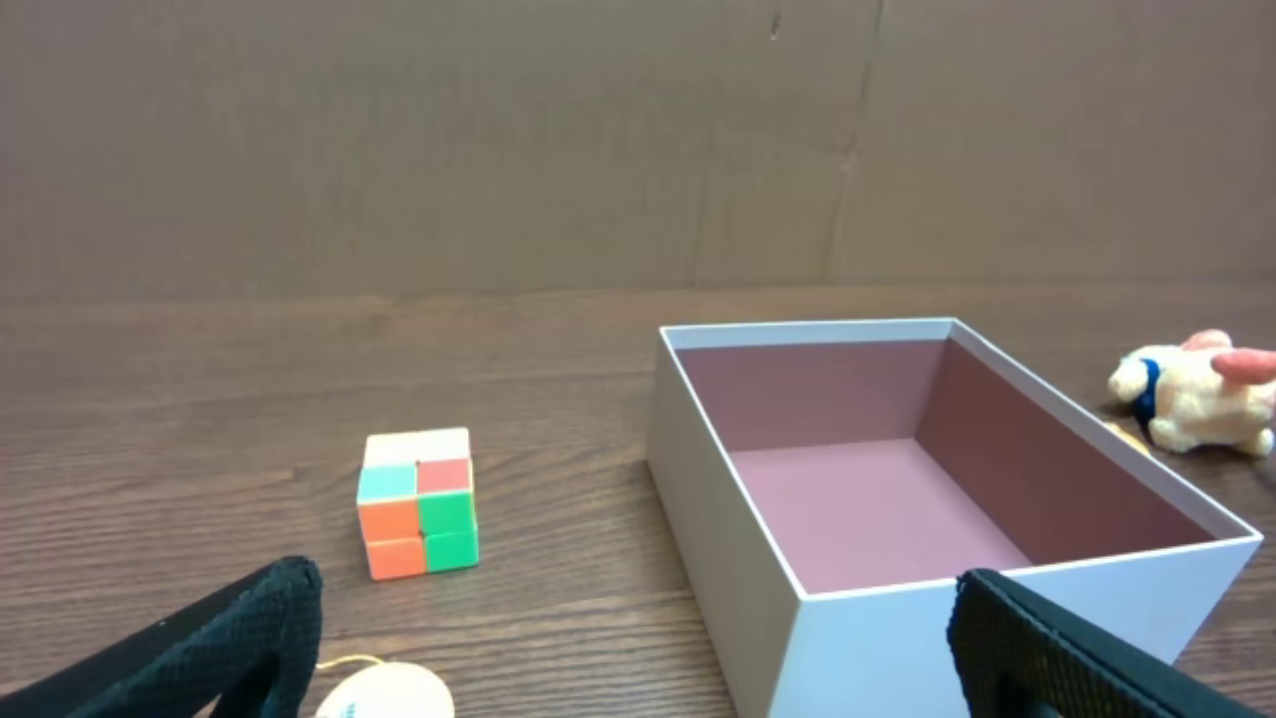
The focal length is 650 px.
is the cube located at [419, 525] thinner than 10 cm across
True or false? true
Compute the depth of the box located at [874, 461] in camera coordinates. 41.5 cm
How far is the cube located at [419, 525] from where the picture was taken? 29.3 cm
